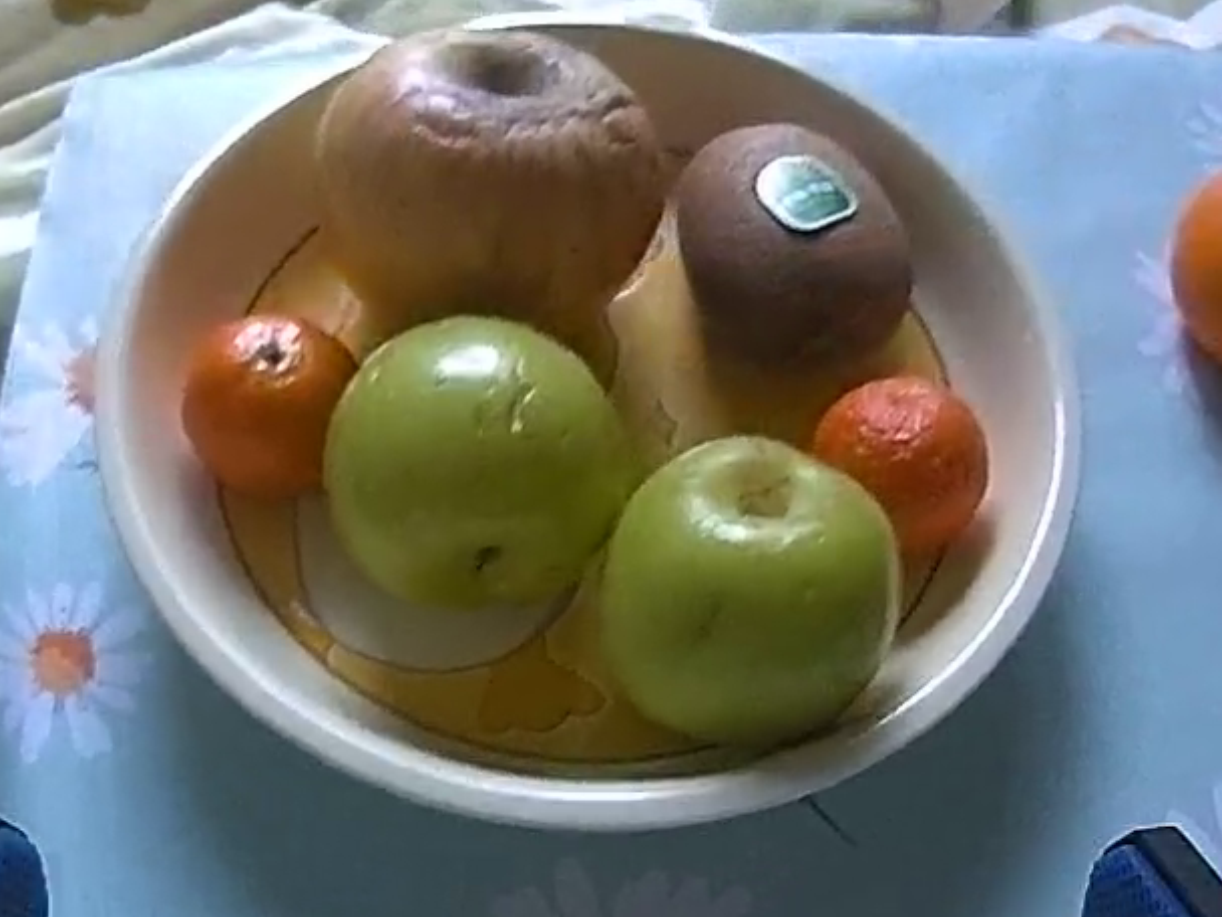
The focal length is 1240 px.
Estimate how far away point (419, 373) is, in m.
0.210
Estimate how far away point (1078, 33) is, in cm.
64.0
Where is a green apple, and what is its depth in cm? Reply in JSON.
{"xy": [752, 574], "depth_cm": 19.6}
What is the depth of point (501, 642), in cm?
23.8
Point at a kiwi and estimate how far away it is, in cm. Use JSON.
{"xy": [796, 256], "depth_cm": 24.9}
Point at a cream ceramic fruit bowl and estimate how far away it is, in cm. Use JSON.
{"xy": [483, 718], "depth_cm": 22.8}
